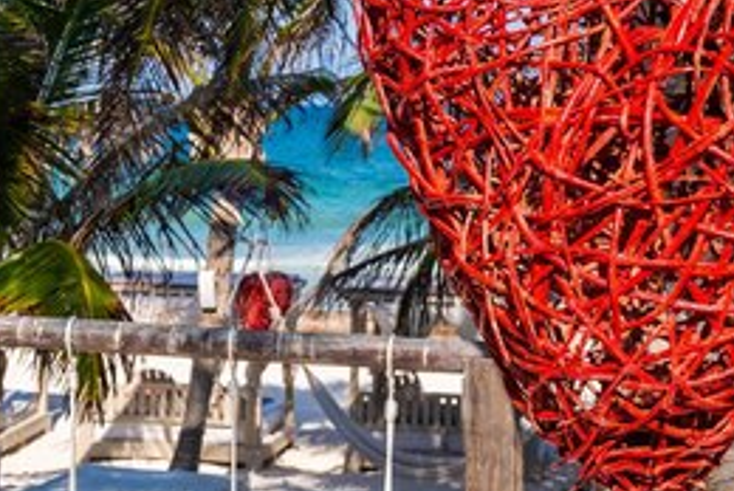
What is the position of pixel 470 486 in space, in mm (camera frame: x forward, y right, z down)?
(4213, 247, 577)

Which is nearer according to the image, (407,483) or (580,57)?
(580,57)

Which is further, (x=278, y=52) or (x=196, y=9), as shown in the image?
(x=278, y=52)

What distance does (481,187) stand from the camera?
155 centimetres

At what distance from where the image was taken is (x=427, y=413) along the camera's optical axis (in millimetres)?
17370

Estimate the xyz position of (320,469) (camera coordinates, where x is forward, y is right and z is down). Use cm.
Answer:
(1776, -47, 227)

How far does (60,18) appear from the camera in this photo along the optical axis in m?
10.3

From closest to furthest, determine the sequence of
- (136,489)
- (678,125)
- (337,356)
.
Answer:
(678,125)
(337,356)
(136,489)

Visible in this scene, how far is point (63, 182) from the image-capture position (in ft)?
37.6

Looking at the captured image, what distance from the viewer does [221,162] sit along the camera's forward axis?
35.1 ft

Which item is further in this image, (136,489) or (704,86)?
(136,489)

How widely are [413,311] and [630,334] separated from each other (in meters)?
10.1

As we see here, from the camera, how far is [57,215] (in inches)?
401

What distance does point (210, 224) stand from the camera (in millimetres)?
12920

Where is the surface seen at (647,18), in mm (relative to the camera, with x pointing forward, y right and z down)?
(1628, 265, -214)

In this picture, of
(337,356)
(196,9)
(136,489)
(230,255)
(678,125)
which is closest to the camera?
(678,125)

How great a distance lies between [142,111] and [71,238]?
87 cm

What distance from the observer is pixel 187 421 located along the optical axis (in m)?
14.8

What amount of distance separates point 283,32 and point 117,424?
8308 millimetres

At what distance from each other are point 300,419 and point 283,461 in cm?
294

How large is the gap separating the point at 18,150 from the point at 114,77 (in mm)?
2688

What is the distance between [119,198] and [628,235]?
878cm

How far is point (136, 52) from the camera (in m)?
7.39
